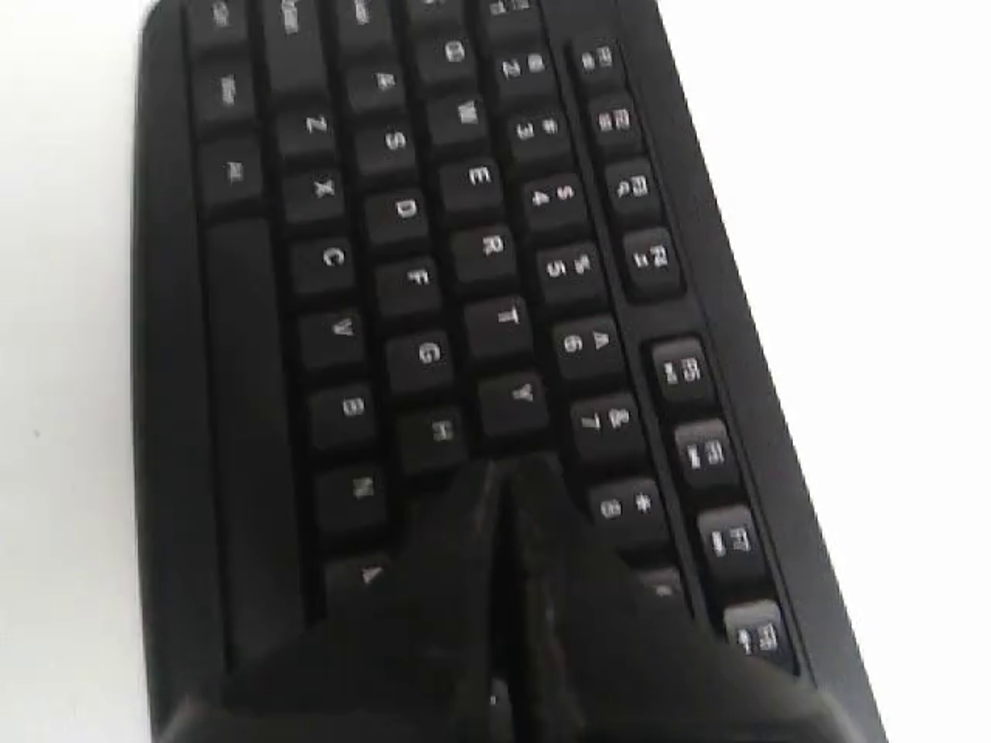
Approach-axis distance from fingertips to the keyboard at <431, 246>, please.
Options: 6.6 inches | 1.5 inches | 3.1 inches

3.1 inches

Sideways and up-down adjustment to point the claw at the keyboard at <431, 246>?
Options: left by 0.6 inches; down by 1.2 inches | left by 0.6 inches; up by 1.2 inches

left by 0.6 inches; up by 1.2 inches

